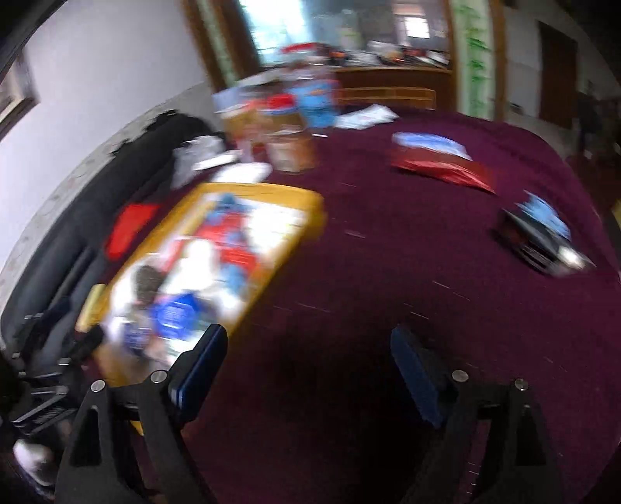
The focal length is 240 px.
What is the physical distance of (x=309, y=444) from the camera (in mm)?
147

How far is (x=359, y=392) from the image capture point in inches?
6.63

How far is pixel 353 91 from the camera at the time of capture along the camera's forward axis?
0.947m

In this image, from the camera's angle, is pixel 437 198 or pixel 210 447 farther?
pixel 437 198

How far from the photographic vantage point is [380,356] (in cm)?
18.4

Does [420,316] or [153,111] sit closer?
[420,316]

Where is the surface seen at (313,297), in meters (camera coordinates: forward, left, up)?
(0.235, -0.004, -0.036)

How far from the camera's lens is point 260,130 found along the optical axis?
0.422 metres

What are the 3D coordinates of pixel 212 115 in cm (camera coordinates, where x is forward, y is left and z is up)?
(152.7, 76.7, 116.2)

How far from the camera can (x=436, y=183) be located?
0.308 metres

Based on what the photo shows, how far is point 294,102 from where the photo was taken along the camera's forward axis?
31.4 cm

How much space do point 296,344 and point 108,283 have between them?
38.7 centimetres

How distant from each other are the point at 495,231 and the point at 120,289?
0.494 m

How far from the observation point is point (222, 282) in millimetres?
245

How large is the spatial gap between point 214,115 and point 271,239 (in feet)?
6.079

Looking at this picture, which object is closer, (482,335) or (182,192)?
(482,335)

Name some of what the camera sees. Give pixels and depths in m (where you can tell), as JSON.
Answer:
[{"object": "red packet", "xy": [443, 166], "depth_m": 0.297}, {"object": "black pouch", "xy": [539, 242]}]

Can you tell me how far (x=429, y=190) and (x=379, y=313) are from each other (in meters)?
0.207
